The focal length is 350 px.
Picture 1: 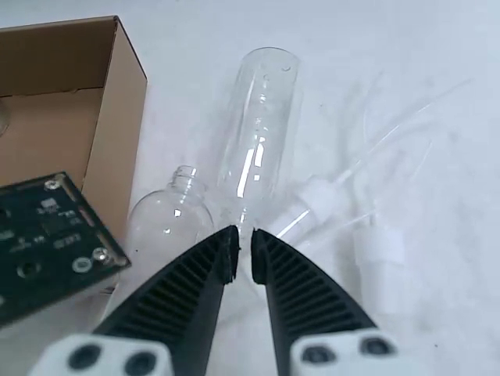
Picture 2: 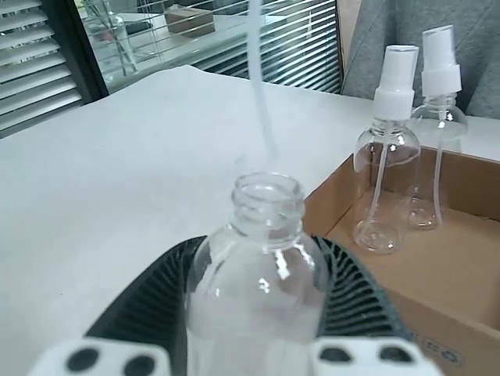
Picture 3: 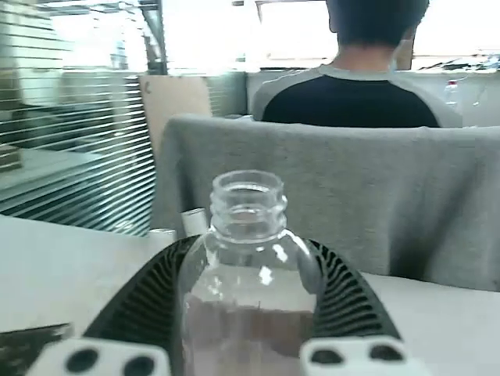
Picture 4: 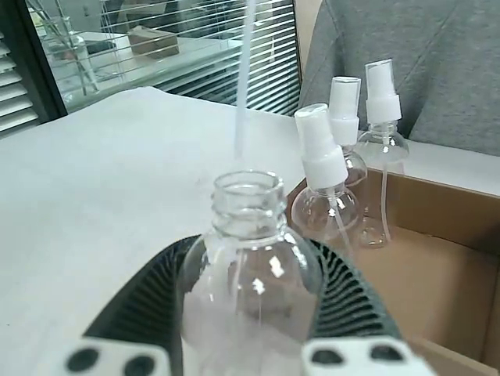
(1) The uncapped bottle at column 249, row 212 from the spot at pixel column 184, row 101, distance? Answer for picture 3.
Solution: Roughly 1.304 m.
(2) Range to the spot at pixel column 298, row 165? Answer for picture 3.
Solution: Roughly 0.430 m.
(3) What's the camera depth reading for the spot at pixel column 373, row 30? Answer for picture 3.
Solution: Roughly 0.532 m.
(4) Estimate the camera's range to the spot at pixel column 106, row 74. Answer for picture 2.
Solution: Roughly 0.811 m.
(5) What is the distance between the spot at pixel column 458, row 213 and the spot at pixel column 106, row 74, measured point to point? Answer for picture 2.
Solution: Roughly 0.774 m.
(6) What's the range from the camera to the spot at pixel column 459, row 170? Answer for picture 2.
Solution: Roughly 0.298 m.
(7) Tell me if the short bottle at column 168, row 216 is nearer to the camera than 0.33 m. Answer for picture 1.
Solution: Yep.
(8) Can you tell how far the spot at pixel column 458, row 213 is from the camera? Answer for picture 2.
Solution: Roughly 0.321 m.
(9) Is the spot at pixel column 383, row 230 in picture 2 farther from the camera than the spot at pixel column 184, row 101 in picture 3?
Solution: Nope.
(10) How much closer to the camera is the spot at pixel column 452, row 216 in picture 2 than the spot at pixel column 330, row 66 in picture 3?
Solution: 0.231 m.
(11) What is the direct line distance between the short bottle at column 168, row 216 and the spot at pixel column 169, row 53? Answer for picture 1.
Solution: Roughly 0.138 m.
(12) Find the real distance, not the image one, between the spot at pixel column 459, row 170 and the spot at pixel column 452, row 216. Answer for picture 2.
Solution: Roughly 0.046 m.
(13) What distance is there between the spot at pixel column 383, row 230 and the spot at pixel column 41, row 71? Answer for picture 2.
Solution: Roughly 0.712 m.
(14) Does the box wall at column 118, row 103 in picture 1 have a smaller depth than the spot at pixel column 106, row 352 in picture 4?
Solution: Nope.
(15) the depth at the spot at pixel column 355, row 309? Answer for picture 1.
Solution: Roughly 0.091 m.
